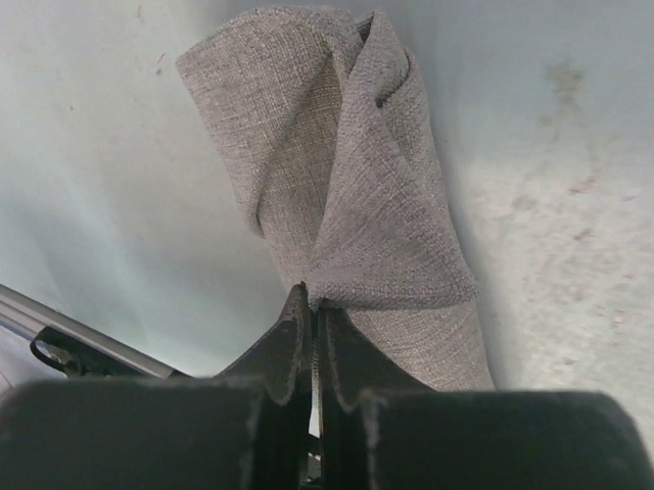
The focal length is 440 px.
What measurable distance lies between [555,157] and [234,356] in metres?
0.235

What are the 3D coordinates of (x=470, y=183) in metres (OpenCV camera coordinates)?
(0.050, -0.022, 0.155)

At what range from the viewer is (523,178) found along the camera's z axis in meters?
0.146

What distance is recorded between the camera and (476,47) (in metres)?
0.130

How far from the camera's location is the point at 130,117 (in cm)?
21.0

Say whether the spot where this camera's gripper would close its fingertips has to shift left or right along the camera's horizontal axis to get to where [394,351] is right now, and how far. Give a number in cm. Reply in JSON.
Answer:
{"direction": "right", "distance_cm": 2.9}

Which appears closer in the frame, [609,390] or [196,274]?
[609,390]

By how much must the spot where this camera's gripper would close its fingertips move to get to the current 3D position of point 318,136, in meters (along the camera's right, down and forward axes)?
(0.001, -0.055, 0.003)

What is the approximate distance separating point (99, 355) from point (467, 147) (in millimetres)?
377

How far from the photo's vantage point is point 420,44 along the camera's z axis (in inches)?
5.34

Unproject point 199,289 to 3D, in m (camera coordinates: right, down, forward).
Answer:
(-0.078, 0.027, 0.271)

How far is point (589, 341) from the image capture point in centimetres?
17.1

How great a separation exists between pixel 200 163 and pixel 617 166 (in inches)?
6.52

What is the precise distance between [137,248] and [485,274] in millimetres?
208

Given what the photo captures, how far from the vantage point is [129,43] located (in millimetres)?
184

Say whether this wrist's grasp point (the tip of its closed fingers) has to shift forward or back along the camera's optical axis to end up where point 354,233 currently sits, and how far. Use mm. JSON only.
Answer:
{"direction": "back", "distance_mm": 21}

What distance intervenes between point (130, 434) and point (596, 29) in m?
0.138

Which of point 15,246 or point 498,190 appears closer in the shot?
point 498,190

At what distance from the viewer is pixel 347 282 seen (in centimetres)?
12.6

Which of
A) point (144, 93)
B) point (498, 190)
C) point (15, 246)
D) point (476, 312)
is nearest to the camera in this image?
point (498, 190)

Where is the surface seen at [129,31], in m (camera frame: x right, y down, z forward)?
(-0.082, -0.089, 0.180)

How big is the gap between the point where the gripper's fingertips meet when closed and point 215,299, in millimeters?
137

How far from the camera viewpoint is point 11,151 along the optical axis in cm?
27.4

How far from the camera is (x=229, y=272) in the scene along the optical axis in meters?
0.246

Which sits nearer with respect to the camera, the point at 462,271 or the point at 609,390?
the point at 462,271

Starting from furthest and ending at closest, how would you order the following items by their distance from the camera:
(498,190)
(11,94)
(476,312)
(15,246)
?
(15,246), (11,94), (476,312), (498,190)
